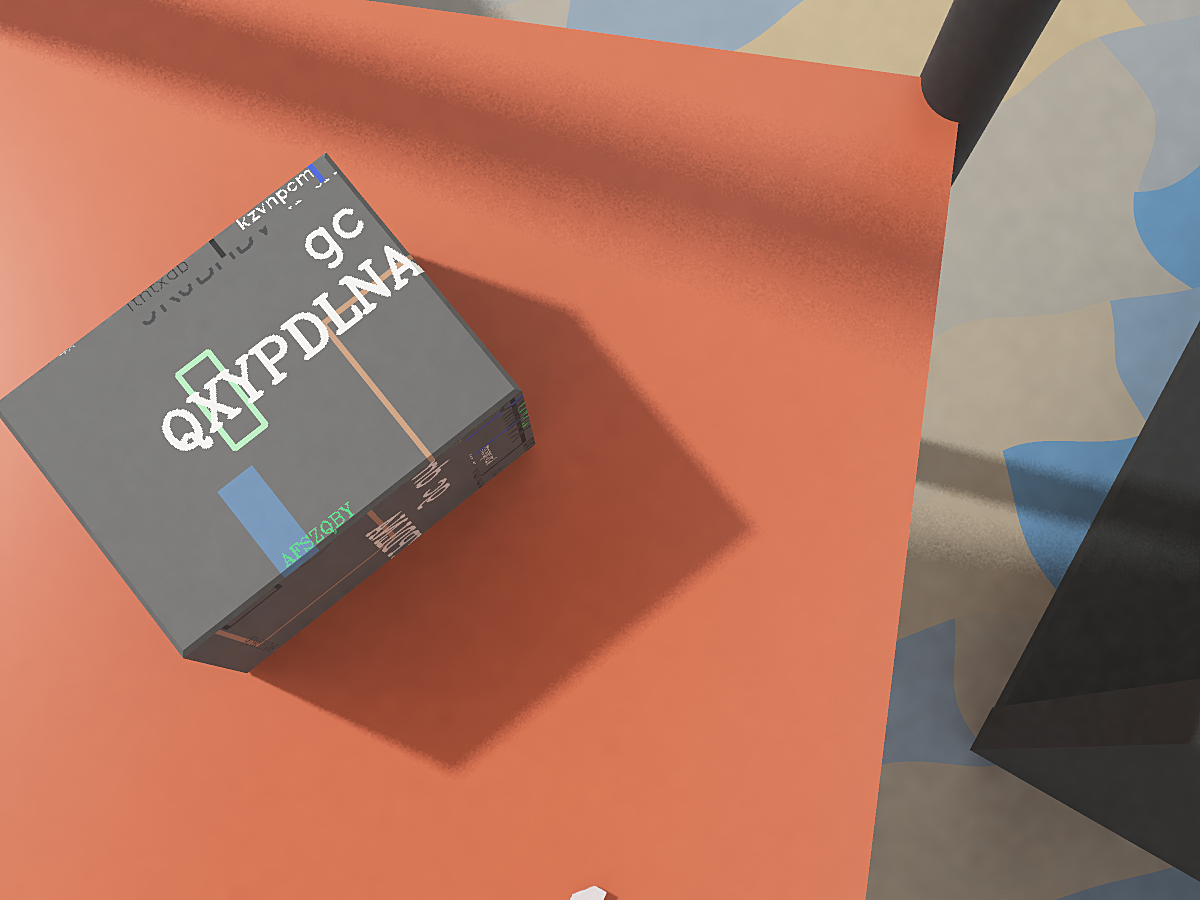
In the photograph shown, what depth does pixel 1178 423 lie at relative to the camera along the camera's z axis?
627 mm

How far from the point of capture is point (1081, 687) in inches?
24.04

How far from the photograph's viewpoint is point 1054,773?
21.95 inches

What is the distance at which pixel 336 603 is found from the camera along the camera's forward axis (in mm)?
303

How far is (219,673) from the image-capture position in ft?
0.986

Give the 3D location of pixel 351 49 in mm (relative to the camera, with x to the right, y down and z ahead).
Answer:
(-46, -75, 321)

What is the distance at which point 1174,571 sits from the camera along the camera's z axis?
0.618 m

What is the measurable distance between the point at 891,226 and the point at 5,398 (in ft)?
0.514

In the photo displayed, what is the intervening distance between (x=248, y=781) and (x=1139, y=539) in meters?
0.412

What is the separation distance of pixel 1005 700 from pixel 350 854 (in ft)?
1.215

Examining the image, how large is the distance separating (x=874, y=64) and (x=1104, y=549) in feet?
0.681

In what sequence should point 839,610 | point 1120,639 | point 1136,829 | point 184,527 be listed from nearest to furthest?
point 184,527, point 839,610, point 1136,829, point 1120,639

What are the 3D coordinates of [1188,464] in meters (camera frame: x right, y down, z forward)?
(0.214, 0.005, 0.625)

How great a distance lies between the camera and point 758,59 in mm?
320

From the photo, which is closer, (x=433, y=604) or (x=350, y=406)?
(x=350, y=406)

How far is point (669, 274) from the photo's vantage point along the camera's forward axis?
0.313 metres

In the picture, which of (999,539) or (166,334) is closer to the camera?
(166,334)
